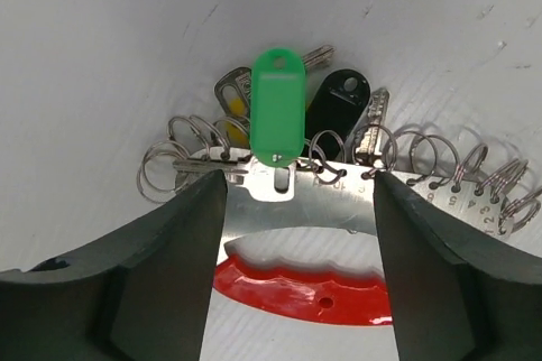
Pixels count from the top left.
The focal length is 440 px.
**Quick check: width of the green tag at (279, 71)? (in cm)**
My estimate is 2.1 centimeters.

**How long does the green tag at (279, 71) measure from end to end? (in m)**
0.047 meters, roughly.

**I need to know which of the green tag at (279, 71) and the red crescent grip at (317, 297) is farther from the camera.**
The red crescent grip is further.

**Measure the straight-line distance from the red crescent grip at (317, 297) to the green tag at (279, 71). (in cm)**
I get 10.9 centimeters.

